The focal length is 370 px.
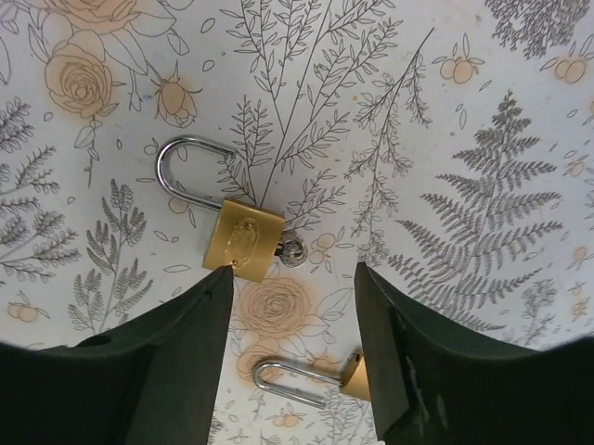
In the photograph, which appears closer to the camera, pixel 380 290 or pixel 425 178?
pixel 380 290

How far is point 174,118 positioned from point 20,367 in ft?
0.455

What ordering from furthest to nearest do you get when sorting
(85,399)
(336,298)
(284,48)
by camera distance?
(336,298)
(284,48)
(85,399)

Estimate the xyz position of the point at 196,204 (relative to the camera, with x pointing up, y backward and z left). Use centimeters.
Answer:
(1.1, -17.4, 4.8)

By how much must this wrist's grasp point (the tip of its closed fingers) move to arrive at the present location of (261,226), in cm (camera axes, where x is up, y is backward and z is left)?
(1.9, -2.5, 1.6)

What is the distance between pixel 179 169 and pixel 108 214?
4.1 cm

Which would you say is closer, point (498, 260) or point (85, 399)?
point (85, 399)

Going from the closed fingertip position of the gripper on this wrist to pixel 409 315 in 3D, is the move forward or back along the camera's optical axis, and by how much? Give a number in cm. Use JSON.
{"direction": "back", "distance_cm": 5.7}

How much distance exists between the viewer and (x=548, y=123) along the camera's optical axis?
187mm

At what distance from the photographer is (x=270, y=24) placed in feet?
0.503

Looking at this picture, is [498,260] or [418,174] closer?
[418,174]

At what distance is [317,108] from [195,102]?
55mm

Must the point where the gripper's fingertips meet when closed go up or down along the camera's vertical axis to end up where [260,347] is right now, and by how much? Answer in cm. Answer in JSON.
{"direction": "down", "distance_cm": 5.1}

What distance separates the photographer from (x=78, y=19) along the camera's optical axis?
5.65 inches

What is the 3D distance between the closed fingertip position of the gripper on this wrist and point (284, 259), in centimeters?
4.0

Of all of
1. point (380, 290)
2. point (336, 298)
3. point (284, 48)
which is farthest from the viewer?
point (336, 298)

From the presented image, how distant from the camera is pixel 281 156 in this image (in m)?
0.174

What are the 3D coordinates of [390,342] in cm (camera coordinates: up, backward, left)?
(-3.0, -9.4, -2.4)

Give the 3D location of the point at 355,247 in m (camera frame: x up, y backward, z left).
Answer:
(-0.012, -0.197, -0.032)

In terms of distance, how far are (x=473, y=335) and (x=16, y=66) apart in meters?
0.189

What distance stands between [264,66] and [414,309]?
12.0 centimetres

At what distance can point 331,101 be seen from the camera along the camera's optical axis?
16.8 centimetres

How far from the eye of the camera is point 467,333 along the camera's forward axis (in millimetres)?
81

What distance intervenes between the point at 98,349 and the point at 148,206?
119 mm

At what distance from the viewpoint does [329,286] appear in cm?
20.4

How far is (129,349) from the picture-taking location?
66 millimetres

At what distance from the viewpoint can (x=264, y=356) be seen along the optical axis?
0.707ft
